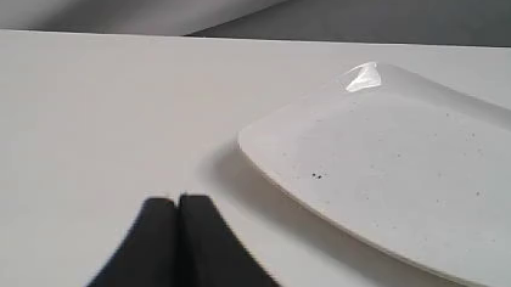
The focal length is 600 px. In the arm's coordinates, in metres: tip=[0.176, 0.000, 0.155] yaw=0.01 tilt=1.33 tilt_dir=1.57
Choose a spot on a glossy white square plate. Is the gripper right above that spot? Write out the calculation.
Glossy white square plate: at (439, 176)
Going straight down, the gripper lands: below the picture
Gap right in the picture ≈ 0.197 m
Gap up in the picture ≈ 0.247 m
Picture right, in the arm's axes = (cos(yaw), sin(yaw)) = (cos(0.01), sin(0.01)) = (1.000, 0.010)
Picture up, in the arm's axes = (-sin(yaw), cos(yaw)) = (-0.010, 1.000)
Move = gap right * picture right + gap up * picture up = 0.197 * (1.000, 0.010) + 0.247 * (-0.010, 1.000) = (0.195, 0.249) m
Target = tip + move = (0.176, 0.000) + (0.195, 0.249) = (0.371, 0.249) m
Distance to move = sqrt(0.195^2 + 0.249^2) = 0.316 m
Lined up (within 0.02 m)? 0.316 >= 0.02, so no
